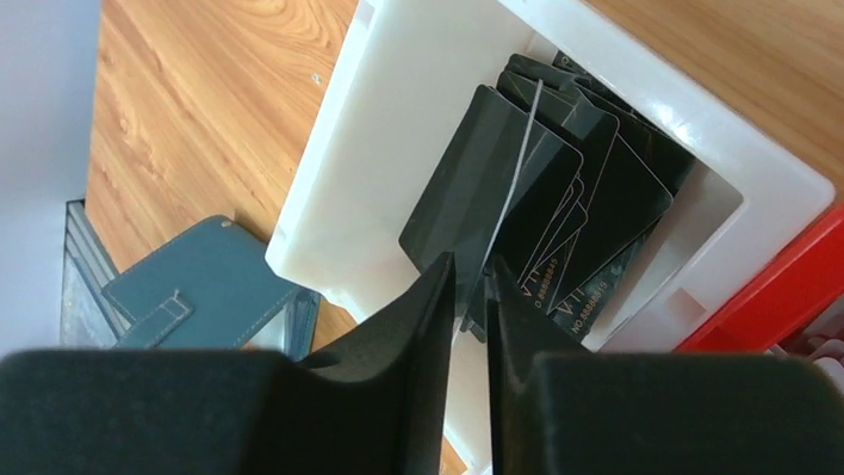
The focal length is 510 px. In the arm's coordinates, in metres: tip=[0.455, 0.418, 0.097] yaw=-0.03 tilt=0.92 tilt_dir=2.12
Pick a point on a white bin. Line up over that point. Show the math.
White bin: at (459, 7)
Where the gripper would land: (551, 240)
Offset right in the picture ≈ -0.014 m
Offset up in the picture ≈ 0.077 m
Picture right, in the arm's axes = (cos(yaw), sin(yaw)) = (cos(-0.03), sin(-0.03)) = (1.000, -0.030)
Picture up, in the arm's axes = (-sin(yaw), cos(yaw)) = (0.030, 1.000)
Move = offset right · picture right + offset up · picture up = -0.014 · (1.000, -0.030) + 0.077 · (0.030, 1.000) = (-0.012, 0.077) m
Goal = tip + move = (0.455, 0.418) + (-0.012, 0.077) = (0.443, 0.495) m
Length of the move = √((-0.012)² + 0.077²) = 0.078 m
Lined up before the move (within 0.02 m)? 0.078 ≥ 0.02, so no
